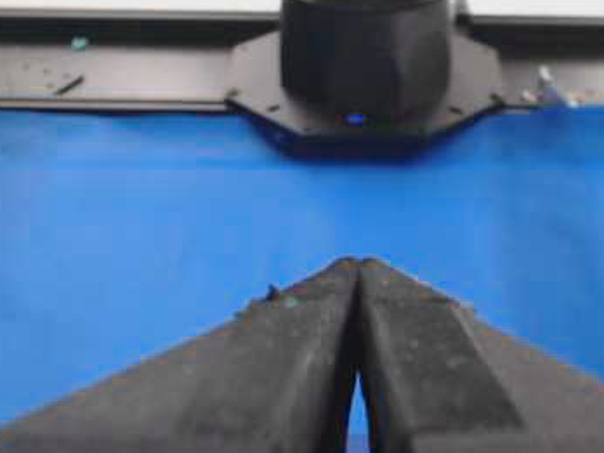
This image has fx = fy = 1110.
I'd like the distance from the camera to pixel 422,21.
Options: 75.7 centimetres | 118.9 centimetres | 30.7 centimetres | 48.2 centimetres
75.7 centimetres
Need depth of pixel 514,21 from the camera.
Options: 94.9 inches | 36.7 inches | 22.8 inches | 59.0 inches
36.7 inches
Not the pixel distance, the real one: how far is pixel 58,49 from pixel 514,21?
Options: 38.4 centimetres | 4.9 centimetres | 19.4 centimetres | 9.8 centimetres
38.4 centimetres
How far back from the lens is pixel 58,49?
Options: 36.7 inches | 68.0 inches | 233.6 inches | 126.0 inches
36.7 inches
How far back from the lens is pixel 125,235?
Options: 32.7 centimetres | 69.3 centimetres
69.3 centimetres
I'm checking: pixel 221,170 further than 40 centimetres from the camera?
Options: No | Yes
Yes
